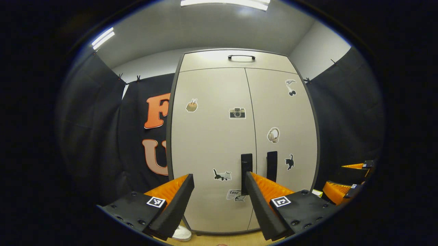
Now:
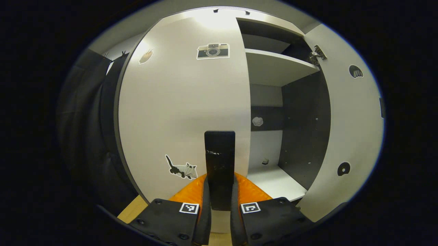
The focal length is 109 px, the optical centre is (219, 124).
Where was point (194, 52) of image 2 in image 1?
[227, 112]
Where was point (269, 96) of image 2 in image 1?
hidden
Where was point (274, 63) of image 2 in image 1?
hidden
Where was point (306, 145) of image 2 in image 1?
hidden
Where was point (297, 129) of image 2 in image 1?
hidden
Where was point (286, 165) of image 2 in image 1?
hidden
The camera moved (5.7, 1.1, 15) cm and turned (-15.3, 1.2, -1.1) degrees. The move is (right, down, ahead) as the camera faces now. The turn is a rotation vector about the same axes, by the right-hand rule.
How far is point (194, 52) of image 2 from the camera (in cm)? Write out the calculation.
Match in image 1: (227, 112)
Lens distortion: too large to triangulate
Depth by eye ≈ 14.2 cm
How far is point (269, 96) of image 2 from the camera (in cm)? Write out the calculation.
Match in image 1: hidden, so can't triangulate
Depth by eye ≈ 40.8 cm
